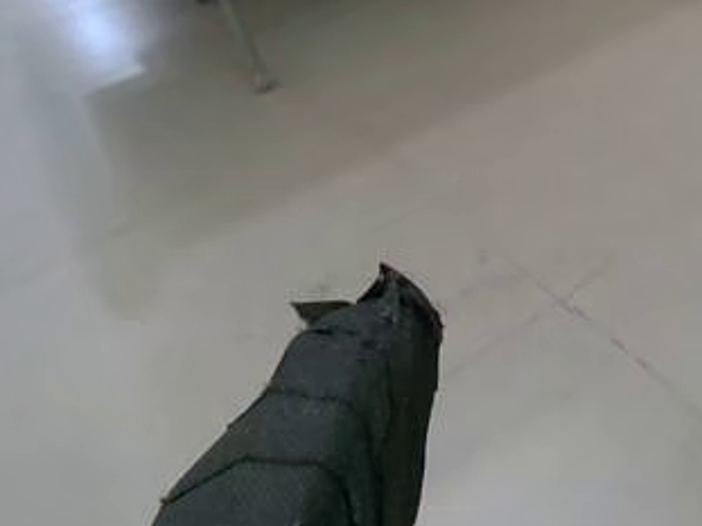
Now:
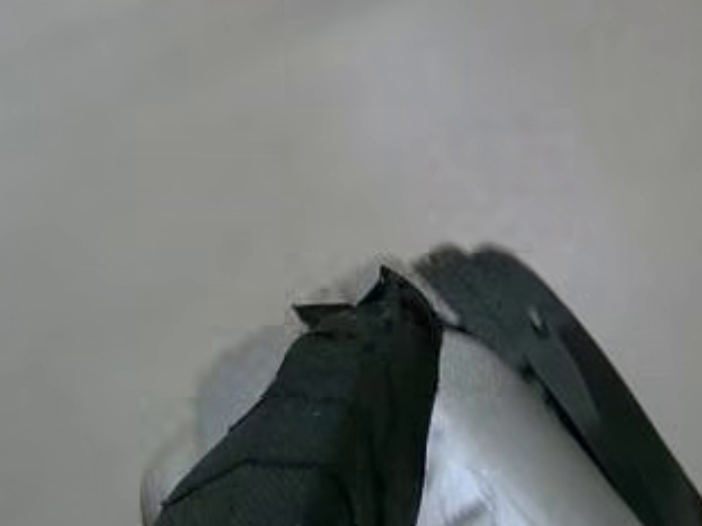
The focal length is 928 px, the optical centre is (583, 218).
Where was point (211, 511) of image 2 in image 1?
on the gripper
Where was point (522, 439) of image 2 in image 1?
out of view
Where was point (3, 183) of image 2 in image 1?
out of view
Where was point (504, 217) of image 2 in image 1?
out of view
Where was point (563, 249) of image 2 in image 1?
out of view
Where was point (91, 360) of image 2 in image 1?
out of view
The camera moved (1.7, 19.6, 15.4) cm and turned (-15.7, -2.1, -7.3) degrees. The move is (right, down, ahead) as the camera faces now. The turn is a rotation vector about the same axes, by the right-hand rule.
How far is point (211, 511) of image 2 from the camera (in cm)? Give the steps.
Same point in image 1: it moves with the camera, so can't triangulate
Depth by eye ~ 6.4 cm
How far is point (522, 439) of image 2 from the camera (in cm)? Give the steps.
Same point in image 1: out of view, so can't triangulate
Depth by eye ~ 13.8 cm
